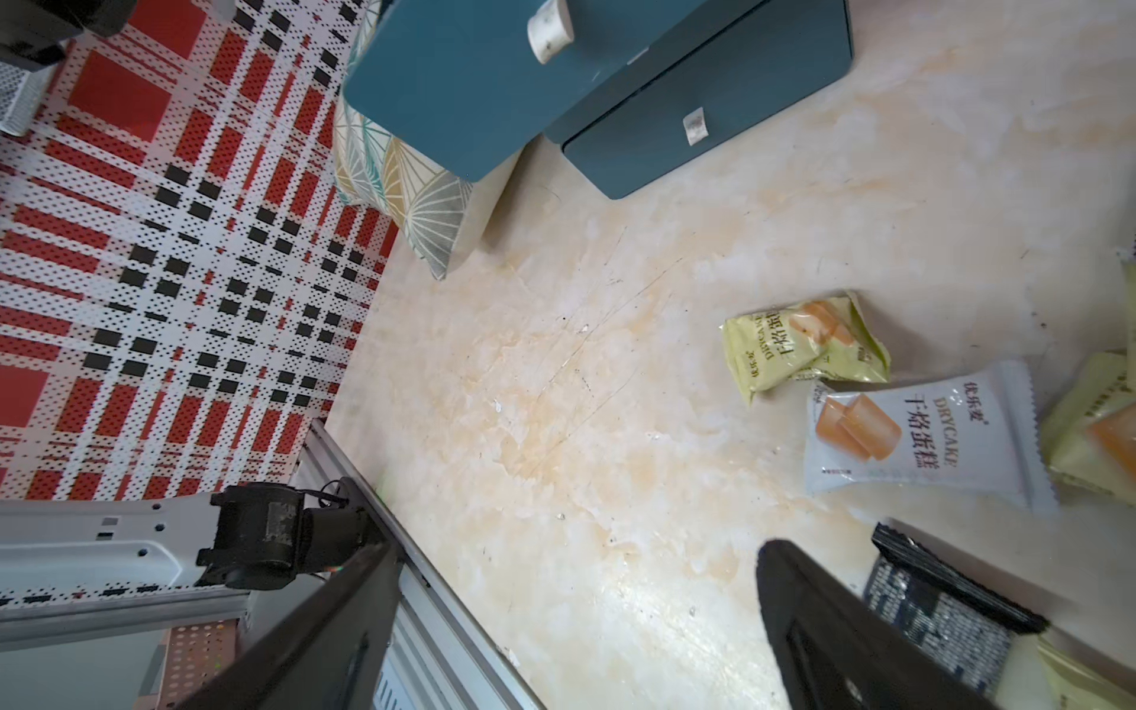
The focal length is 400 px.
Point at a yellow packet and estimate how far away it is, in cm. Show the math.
Location: (806, 341)
Opposite edges: (797, 304), (812, 378)
Span in pixels = √((812 − 797)² + (378 − 304)²) = 76 px
Physical span ≈ 3.8 cm
Depth = focal length × physical span / span in pixels = 400 × 3.8 / 76 = 20.0 cm
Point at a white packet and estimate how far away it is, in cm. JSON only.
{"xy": [952, 432], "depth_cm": 16.9}
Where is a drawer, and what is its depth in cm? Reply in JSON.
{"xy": [778, 55], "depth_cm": 24.3}
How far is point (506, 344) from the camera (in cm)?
41.1
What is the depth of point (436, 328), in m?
0.512
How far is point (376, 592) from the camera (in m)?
0.089
